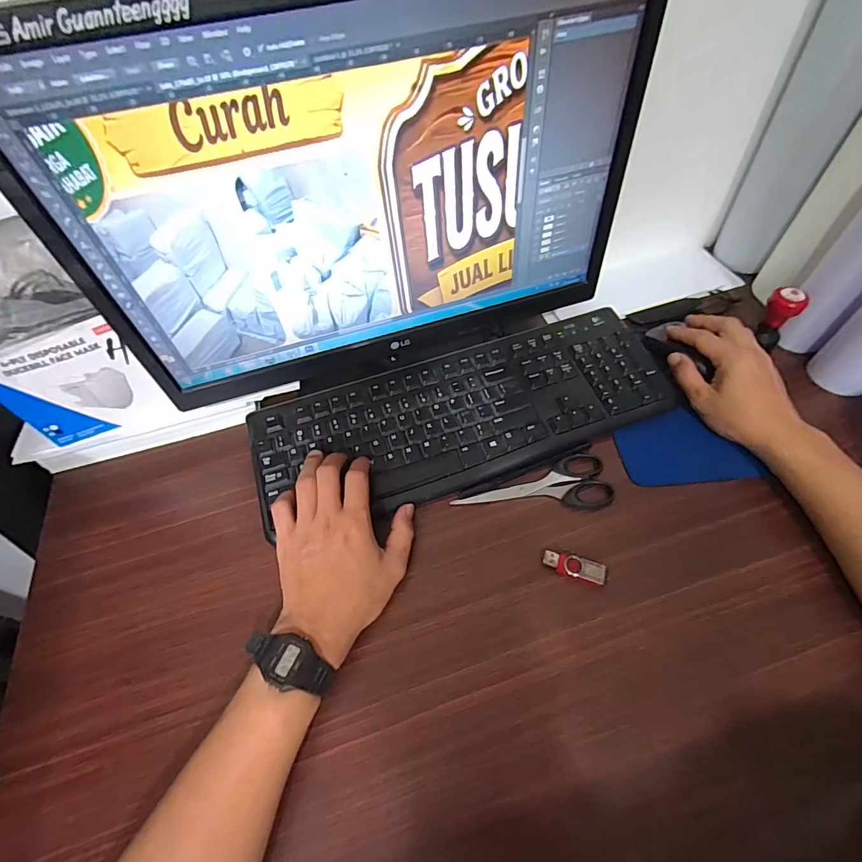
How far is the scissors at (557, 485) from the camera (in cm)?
41.7
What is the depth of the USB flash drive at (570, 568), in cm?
37.3
